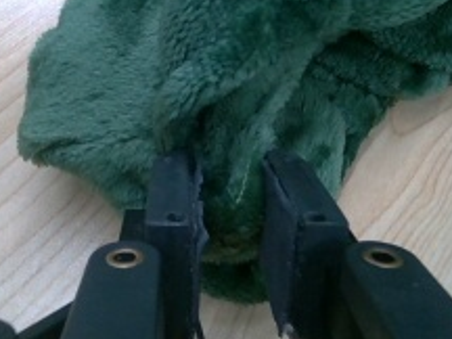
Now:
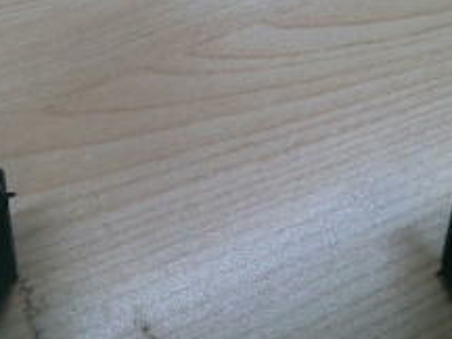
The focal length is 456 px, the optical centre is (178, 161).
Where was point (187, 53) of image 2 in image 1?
out of view
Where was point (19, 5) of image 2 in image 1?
out of view
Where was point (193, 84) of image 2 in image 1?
out of view
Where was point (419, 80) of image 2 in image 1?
out of view
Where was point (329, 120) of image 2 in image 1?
out of view
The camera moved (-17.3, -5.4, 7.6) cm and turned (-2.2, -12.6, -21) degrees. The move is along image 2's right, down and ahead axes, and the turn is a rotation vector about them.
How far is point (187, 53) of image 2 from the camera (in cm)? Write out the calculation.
Match in image 1: out of view, so can't triangulate
Depth by eye: about 12.3 cm
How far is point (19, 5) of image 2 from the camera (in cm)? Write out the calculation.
Match in image 1: out of view, so can't triangulate
Depth by eye: about 13.2 cm
